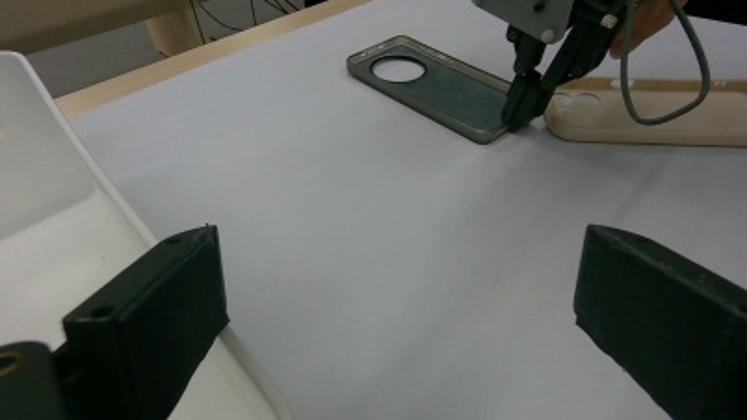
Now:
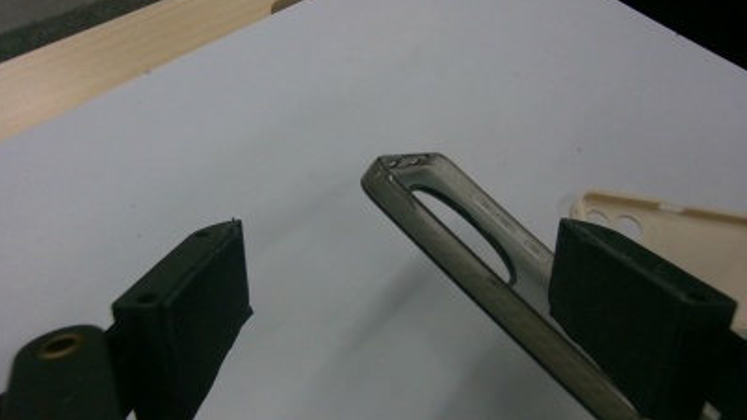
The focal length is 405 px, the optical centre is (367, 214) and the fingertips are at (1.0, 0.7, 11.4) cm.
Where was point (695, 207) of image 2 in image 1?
[642, 78]
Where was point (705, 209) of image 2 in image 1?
[650, 78]
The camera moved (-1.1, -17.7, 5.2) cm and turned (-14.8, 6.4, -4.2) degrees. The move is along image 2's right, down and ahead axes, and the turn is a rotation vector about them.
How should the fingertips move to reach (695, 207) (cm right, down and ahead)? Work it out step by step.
Same point in image 1: (642, 78)
Lens distortion: small
Corrected for the turn = (642, 78) rotated by (14.8, -6.4, 4.2) degrees = (621, -16)
Disparity in y = -16 - 207 = -223 px
Pixels from centre = -16 - 214 = -230 px
Depth = (focal length * move down - pixels from centre * move ahead) / disparity = (405 * (-17.7) - (-230) * 5.2) / (-223) = (-7168.5 - (-1196)) / (-223) = -5972.5 / (-223) = 26.8 cm
Right of the camera ~ 22.0 cm
Down from the camera ~ -0.5 cm
From the fingertips = (right, down, depth) - fingertips = (22.0, -0.5, 26.8) - (1.0, 0.7, 11.4) = (21.0, -1.2, 15.4) cm
Between the fingers? no
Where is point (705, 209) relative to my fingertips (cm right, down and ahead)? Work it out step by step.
Same point in image 1: (650, 78)
Lens distortion: small
Corrected for the turn = (650, 78) rotated by (14.8, -6.4, 4.2) degrees = (629, -15)
Disparity in y = -15 - 209 = -224 px
Pixels from centre = -15 - 214 = -229 px
Depth = (focal length * move down - pixels from centre * move ahead) / disparity = (405 * (-17.7) - (-229) * 5.2) / (-224) = (-7168.5 - (-1190.8)) / (-224) = -5977.7 / (-224) = 26.7 cm
Right of the camera ~ 22.5 cm
Down from the camera ~ -0.3 cm
From the fingertips = (right, down, depth) - fingertips = (22.5, -0.3, 26.7) - (1.0, 0.7, 11.4) = (21.5, -1.0, 15.3) cm
Between the fingers? no
